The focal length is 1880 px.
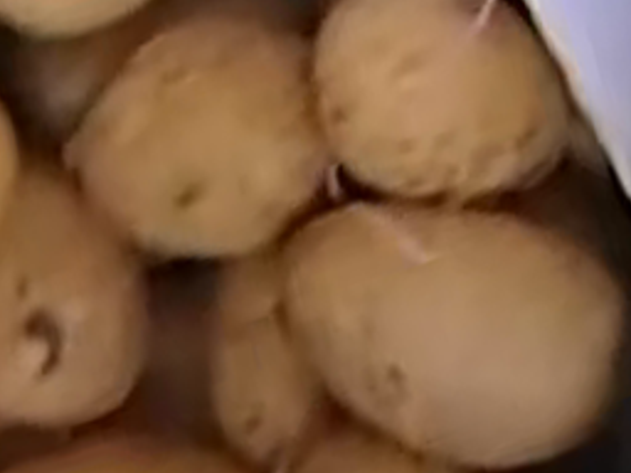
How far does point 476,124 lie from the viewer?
1.793 feet

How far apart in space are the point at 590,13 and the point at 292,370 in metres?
0.19

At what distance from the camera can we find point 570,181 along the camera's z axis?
0.58 metres

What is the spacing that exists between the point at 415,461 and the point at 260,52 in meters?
0.14

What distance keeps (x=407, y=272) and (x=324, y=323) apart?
33 millimetres

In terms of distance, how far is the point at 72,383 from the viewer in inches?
23.56

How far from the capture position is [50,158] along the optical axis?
61.7 cm

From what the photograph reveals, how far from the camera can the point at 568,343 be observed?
0.55 m

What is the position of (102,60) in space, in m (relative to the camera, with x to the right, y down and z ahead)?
(-0.070, -0.058, 0.617)

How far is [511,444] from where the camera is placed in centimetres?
55.1

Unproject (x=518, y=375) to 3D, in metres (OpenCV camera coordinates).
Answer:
(0.058, 0.040, 0.543)

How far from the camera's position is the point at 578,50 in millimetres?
471

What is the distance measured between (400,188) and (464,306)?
4.1 cm

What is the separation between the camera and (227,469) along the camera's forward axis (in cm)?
59.7

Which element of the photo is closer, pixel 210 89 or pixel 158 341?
pixel 210 89

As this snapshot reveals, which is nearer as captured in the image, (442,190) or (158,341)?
(442,190)

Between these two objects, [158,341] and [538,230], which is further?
[158,341]

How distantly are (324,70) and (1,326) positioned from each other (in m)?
0.13

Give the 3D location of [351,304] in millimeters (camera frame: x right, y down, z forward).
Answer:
(10, 20, 554)

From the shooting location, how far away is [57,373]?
0.59 m

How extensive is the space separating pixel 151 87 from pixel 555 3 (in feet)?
0.50
